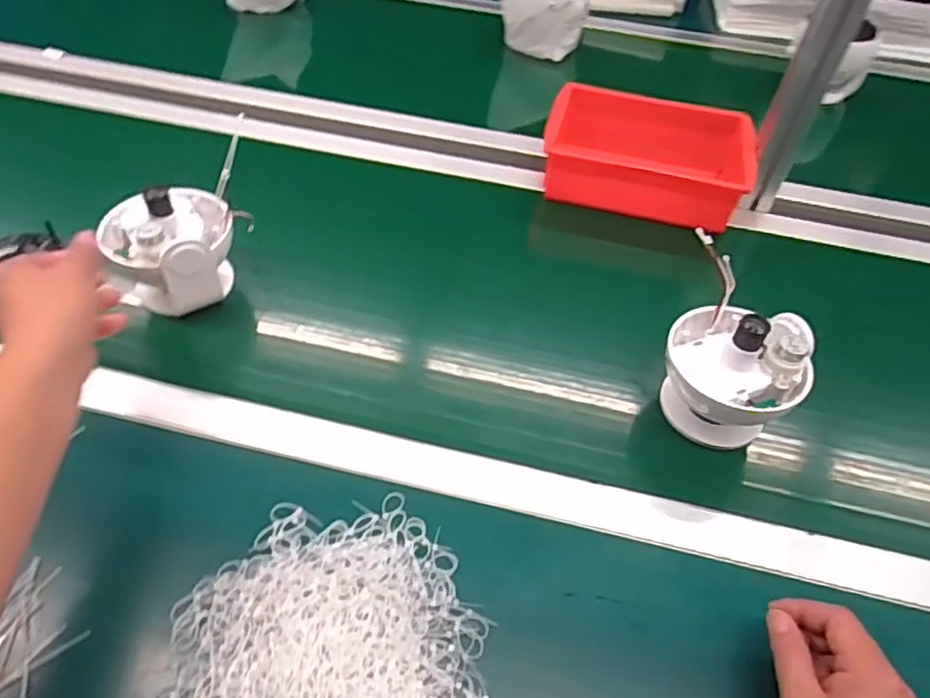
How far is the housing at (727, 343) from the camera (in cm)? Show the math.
Edges: (705, 231), (705, 446)
Physical size ≈ 19.2 cm
Size in the image = 446 - 231 = 215 px
Focal length ≈ 660 px
Depth = focal length · physical size / size in the image = 660 · 19.2 / 215 = 58.9 cm
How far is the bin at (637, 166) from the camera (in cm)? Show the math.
Edges: (544, 139), (756, 177)
Physical size ≈ 27.0 cm
Size in the image = √((756 - 544)² + (177 - 139)²) = 215 px
Depth = focal length · physical size / size in the image = 660 · 27.0 / 215 = 82.9 cm
